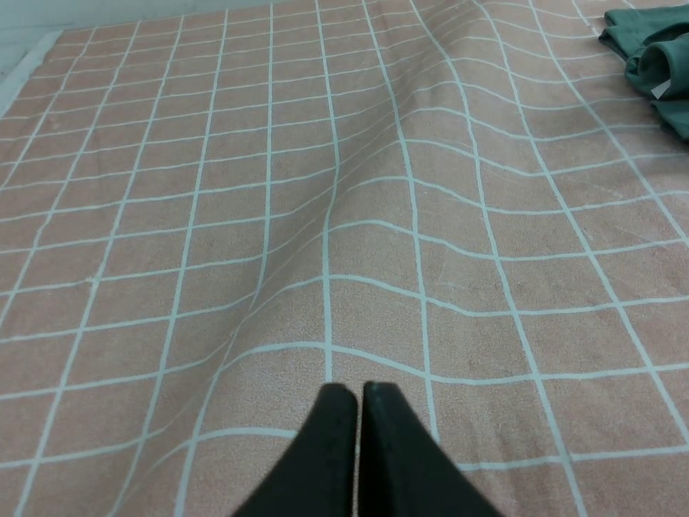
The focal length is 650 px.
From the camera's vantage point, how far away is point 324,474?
8.3cm

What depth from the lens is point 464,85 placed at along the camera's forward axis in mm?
479

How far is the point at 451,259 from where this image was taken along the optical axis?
34.1 cm

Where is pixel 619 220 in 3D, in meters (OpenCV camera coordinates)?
(0.148, -0.021, 0.351)

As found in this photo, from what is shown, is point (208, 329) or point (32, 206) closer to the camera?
point (208, 329)

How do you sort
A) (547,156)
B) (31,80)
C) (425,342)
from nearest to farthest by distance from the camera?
(425,342), (547,156), (31,80)

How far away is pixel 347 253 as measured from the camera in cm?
33.1

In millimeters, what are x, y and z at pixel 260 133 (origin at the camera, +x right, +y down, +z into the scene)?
(-62, -93, 481)

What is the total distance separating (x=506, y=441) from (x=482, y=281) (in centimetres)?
9.4

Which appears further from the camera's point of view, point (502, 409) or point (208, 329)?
point (208, 329)

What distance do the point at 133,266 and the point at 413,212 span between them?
164 mm

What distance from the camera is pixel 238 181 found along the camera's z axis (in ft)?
1.415

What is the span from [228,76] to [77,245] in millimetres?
239

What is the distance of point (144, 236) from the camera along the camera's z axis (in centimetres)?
39.5

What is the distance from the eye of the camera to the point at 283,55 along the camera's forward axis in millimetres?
593

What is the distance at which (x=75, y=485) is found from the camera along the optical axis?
26.4 cm

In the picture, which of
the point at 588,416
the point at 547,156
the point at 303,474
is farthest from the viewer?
the point at 547,156

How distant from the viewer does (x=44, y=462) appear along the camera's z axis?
0.899 feet

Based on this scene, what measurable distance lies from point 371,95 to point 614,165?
0.198 metres

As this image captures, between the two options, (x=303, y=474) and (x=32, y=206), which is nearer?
(x=303, y=474)

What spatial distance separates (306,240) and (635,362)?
0.178 meters

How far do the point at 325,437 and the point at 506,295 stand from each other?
238mm

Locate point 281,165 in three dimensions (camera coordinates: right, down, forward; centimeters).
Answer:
(-4.3, -6.3, 44.1)
